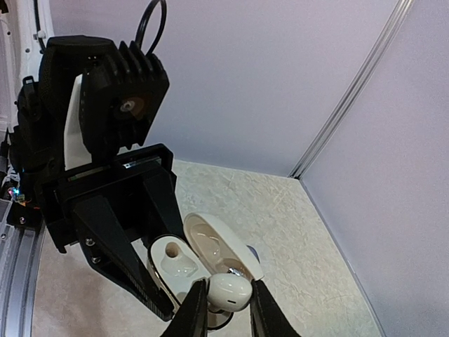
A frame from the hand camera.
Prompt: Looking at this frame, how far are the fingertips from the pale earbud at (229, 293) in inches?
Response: approx. 0.5 in

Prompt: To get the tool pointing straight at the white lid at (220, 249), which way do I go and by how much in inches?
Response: left 0.1 in and up 0.2 in

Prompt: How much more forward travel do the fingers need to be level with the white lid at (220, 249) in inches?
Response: approx. 0.8 in

